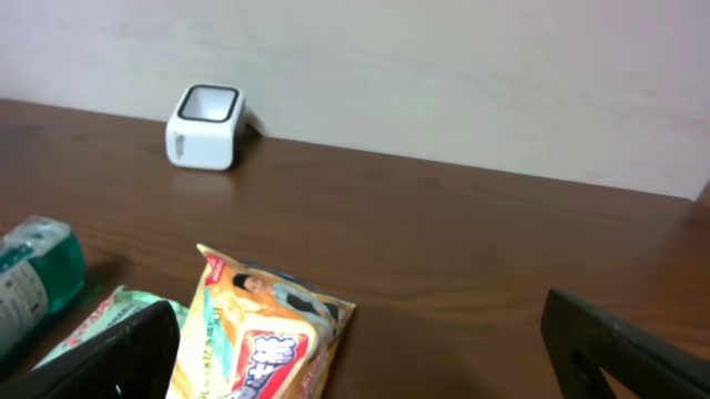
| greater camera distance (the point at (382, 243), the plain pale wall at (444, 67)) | plain pale wall at (444, 67) |
